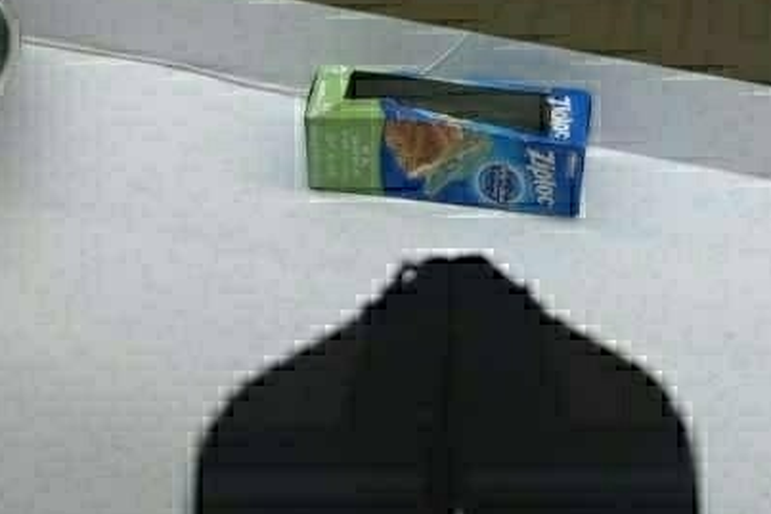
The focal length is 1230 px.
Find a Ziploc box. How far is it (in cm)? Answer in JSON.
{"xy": [398, 134], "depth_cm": 74.5}
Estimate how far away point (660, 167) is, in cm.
79.6
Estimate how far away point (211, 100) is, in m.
0.831
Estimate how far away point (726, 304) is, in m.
0.722
